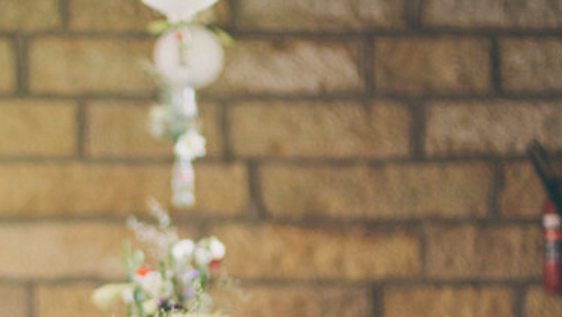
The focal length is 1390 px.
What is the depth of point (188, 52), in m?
6.531
